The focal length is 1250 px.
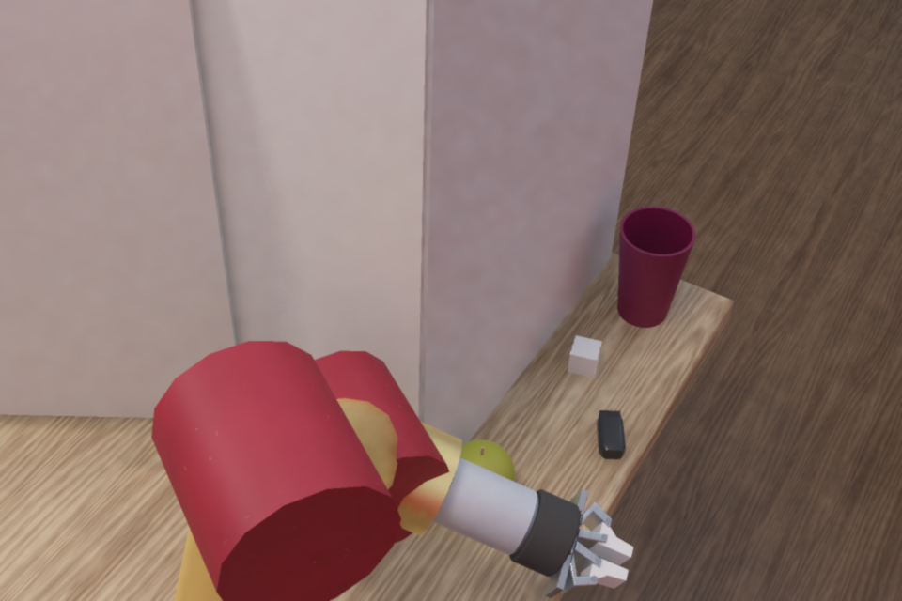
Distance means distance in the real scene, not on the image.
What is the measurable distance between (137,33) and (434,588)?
0.529 metres

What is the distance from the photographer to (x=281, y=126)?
933 millimetres

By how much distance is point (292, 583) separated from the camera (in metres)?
0.680

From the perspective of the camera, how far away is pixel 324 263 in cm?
100.9

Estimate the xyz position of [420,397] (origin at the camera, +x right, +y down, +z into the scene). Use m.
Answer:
(-0.026, 0.082, 1.057)

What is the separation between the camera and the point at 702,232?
284.5cm

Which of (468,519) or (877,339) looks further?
(877,339)

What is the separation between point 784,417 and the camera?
96.84 inches

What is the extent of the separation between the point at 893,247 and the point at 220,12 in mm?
2261

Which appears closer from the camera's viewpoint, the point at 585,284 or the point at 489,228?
the point at 489,228

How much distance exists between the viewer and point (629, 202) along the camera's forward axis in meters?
2.912

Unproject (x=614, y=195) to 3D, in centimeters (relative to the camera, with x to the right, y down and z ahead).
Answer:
(17.3, -11.1, 132.1)

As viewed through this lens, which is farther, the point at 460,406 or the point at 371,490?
the point at 460,406

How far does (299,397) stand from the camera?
686 millimetres

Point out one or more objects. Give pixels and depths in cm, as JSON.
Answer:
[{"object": "block", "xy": [584, 356], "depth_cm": 125.8}, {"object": "plug", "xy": [611, 435], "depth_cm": 119.8}]

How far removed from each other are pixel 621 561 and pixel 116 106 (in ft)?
1.741

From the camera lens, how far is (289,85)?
90.1cm

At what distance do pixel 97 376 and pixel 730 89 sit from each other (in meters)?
2.410
